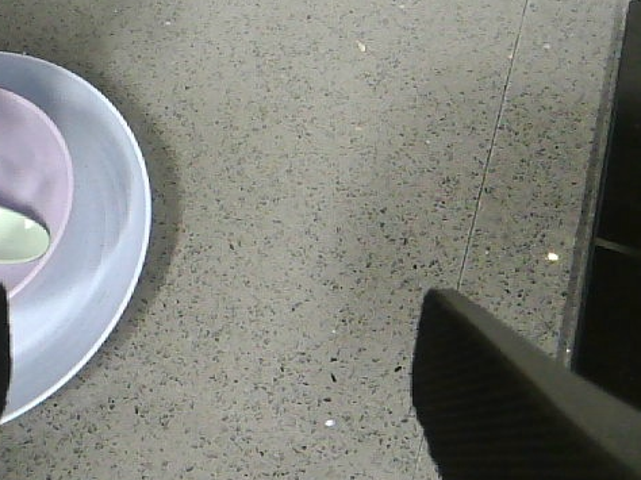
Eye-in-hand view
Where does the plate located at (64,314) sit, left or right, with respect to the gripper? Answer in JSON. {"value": "left"}
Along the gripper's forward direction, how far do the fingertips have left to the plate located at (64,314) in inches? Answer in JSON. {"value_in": 8.4}
